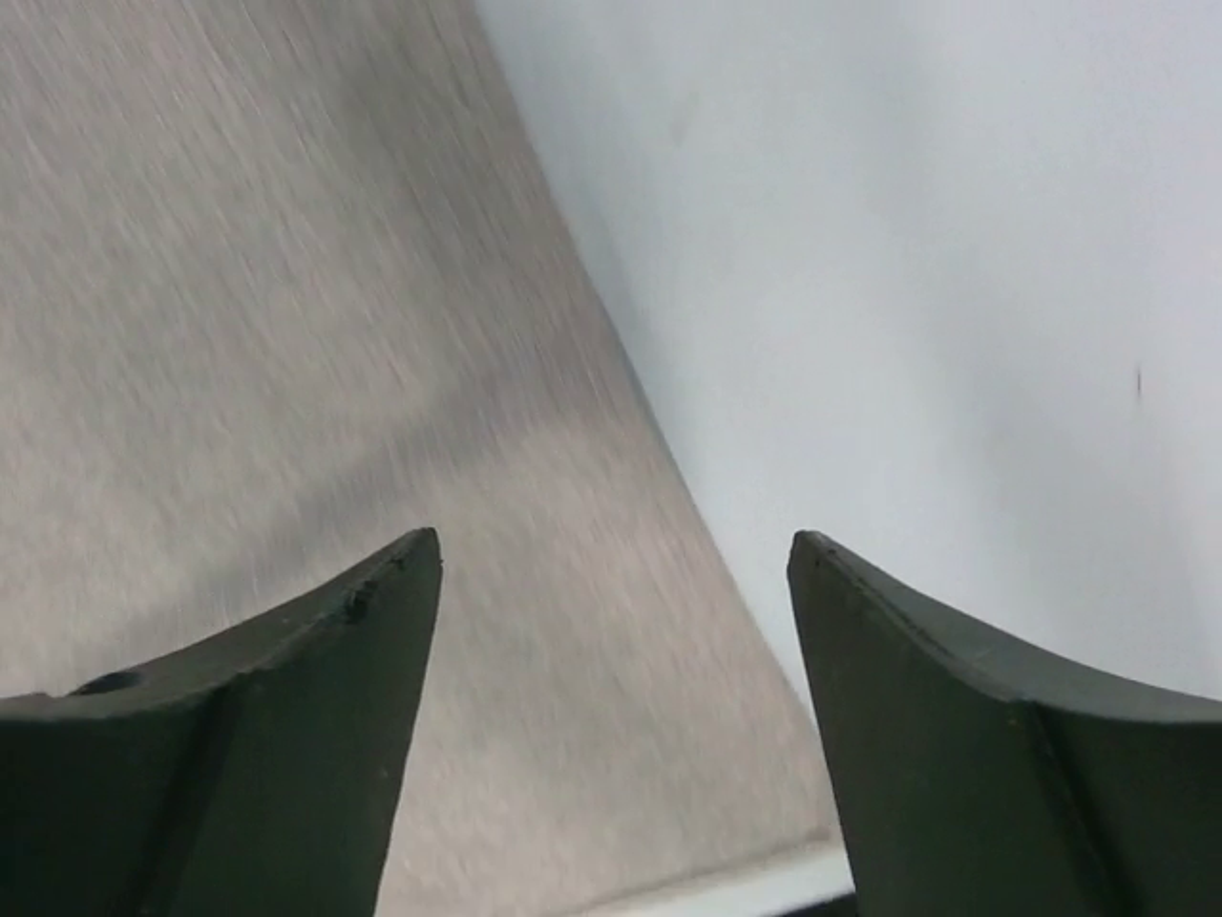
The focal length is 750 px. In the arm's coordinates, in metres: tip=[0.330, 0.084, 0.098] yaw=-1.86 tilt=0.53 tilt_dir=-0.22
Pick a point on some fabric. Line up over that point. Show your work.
Fabric: at (308, 333)
Spot straight below the gripper: (621, 393)
Error right in the picture ~ -0.100 m
Error up in the picture ~ 0.019 m
Picture right, in the arm's axes = (cos(yaw), sin(yaw)) = (cos(-1.86), sin(-1.86)) = (-0.285, -0.958)
Picture up, in the arm's axes = (-sin(yaw), cos(yaw)) = (0.958, -0.285)
Move = error right * picture right + error up * picture up = -0.100 * (-0.285, -0.958) + 0.019 * (0.958, -0.285) = (0.047, 0.090) m
New position = tip + move = (0.330, 0.084) + (0.047, 0.090) = (0.377, 0.174) m
Length of the move = sqrt(0.047**2 + 0.090**2) = 0.102 m
Lined up to begin with (within 0.02 m)? 0.102 >= 0.02, so no
